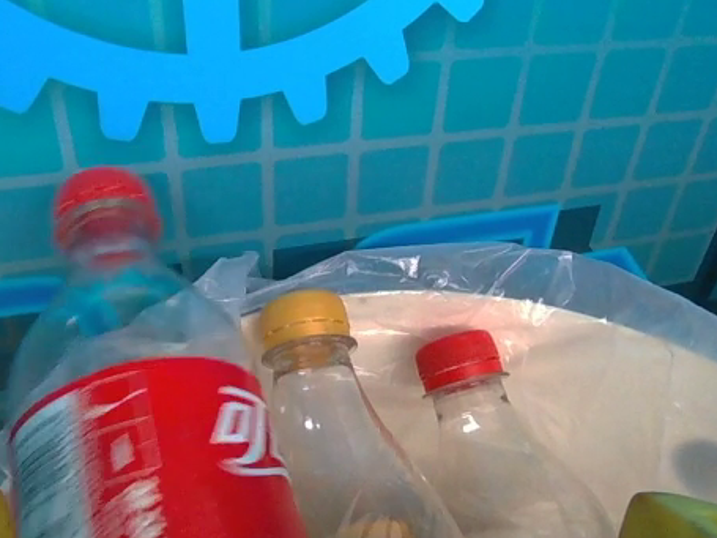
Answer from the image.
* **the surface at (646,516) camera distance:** 3.5 in.
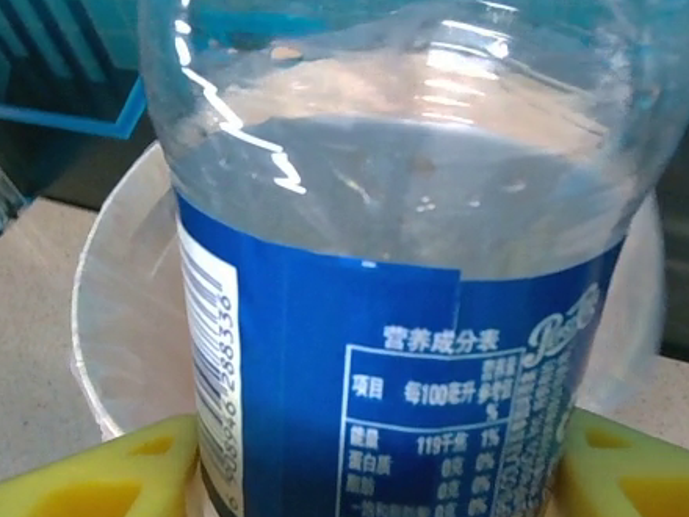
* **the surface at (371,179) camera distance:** 2.5 in.
